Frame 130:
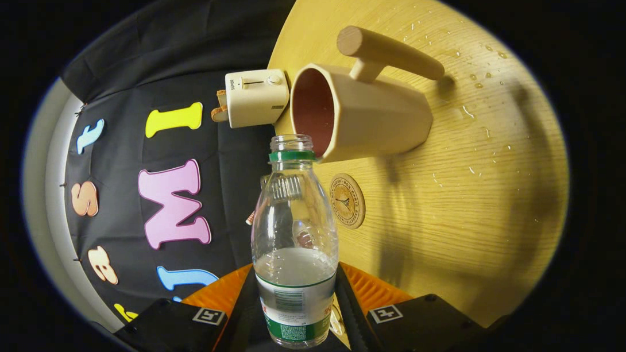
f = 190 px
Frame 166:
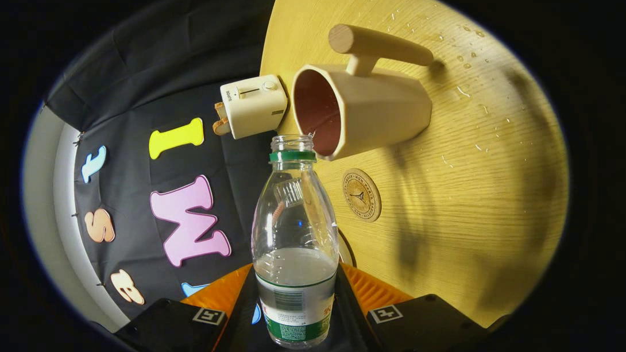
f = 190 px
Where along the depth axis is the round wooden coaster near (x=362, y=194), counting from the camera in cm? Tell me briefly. 28.3cm from the camera.
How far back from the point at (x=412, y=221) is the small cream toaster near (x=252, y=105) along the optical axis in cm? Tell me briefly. Something like 18.0cm.
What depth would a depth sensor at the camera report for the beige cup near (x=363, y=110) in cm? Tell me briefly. Depth: 9.9cm.
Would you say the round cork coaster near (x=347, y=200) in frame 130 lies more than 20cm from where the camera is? yes
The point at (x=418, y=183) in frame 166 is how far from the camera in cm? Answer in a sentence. I'd estimate 18.5cm.
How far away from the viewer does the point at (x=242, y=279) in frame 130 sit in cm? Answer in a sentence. Its depth is about 10.4cm.
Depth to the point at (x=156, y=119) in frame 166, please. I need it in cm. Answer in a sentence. That's 64.0cm.
